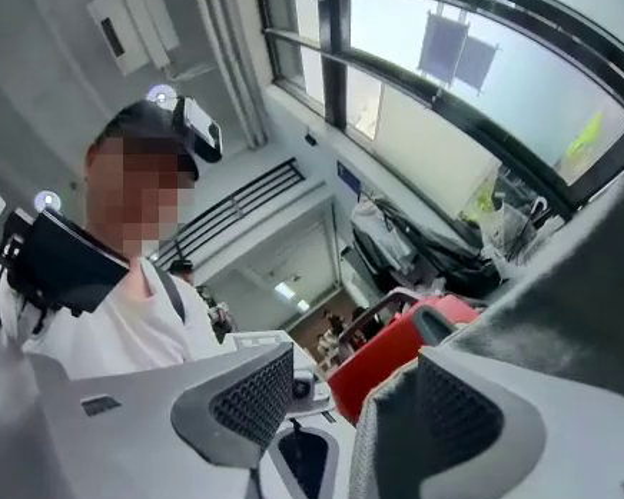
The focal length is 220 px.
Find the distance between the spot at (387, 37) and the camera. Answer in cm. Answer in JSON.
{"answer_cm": 117.4}
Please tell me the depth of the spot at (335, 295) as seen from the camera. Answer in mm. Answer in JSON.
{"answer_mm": 5079}
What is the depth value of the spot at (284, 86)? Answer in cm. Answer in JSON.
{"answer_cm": 301.7}
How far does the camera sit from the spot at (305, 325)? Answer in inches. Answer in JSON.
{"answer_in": 196.3}
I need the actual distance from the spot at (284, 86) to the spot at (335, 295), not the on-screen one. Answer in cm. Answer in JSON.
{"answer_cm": 438.3}
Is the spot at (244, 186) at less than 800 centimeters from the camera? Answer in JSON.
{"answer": true}
